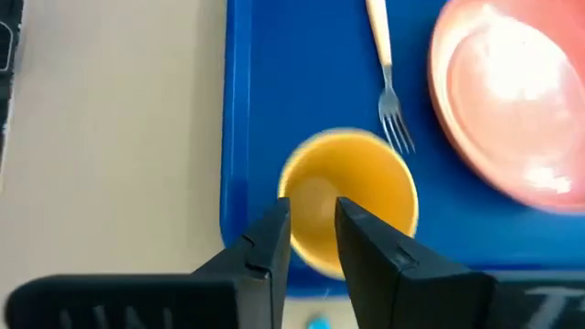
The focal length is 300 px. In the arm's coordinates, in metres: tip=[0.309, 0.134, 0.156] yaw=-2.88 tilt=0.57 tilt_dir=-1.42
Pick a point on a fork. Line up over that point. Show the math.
Fork: at (397, 132)
Where the gripper would land: (291, 221)
Error right in the picture ≈ 0.107 m
Error up in the picture ≈ 0.088 m
Picture right, in the arm's axes = (cos(yaw), sin(yaw)) = (cos(-2.88), sin(-2.88)) = (-0.966, -0.259)
Picture up, in the arm's axes = (-sin(yaw), cos(yaw)) = (0.259, -0.966)
Move = error right * picture right + error up * picture up = 0.107 * (-0.966, -0.259) + 0.088 * (0.259, -0.966) = (-0.081, -0.113) m
Goal = tip + move = (0.309, 0.134) + (-0.081, -0.113) = (0.228, 0.021) m
Length of the move = sqrt((-0.081)^2 + (-0.113)^2) = 0.139 m
Lined up already (within 0.02 m)? 0.139 >= 0.02, so no
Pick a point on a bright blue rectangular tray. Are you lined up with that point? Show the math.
Bright blue rectangular tray: at (303, 73)
Where the gripper would land: (291, 221)
Error right in the picture ≈ 0.012 m
Error up in the picture ≈ 0.146 m
Picture right, in the arm's axes = (cos(yaw), sin(yaw)) = (cos(-2.88), sin(-2.88)) = (-0.966, -0.259)
Picture up, in the arm's axes = (-sin(yaw), cos(yaw)) = (0.259, -0.966)
Move = error right * picture right + error up * picture up = 0.012 * (-0.966, -0.259) + 0.146 * (0.259, -0.966) = (0.026, -0.144) m
Goal = tip + move = (0.309, 0.134) + (0.026, -0.144) = (0.335, -0.010) m
Length of the move = sqrt(0.026^2 + (-0.144)^2) = 0.146 m
Lined up (within 0.02 m)? 0.146 >= 0.02, so no
